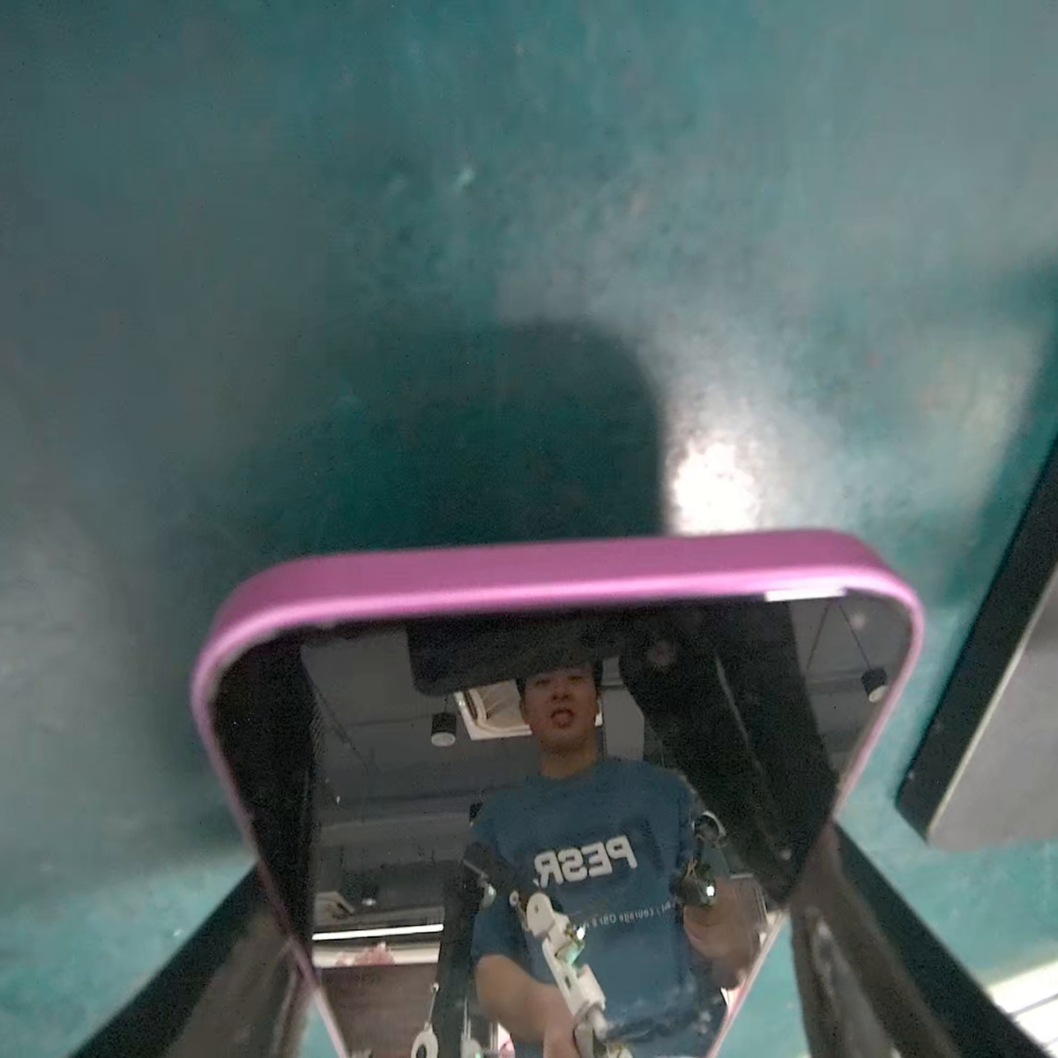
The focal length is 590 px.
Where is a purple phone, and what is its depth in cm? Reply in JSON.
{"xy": [537, 751], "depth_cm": 6.8}
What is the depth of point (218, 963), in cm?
6.6
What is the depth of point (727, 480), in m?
0.088
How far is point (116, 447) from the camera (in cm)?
6.8
